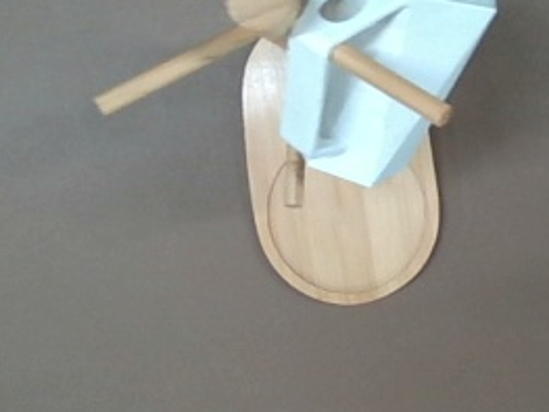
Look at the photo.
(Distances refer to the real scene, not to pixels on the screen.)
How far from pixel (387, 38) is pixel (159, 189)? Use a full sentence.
Pixel (387, 38) lies at a distance from pixel (159, 189) of about 332 mm.
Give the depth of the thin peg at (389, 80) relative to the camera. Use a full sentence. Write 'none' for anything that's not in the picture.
From where the picture was taken, the thin peg at (389, 80) is about 322 mm away.
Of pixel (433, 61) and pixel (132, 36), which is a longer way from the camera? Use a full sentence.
As for pixel (433, 61) and pixel (132, 36), the farther away is pixel (132, 36).
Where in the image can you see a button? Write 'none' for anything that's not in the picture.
none
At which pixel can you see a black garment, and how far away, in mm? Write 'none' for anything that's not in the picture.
none
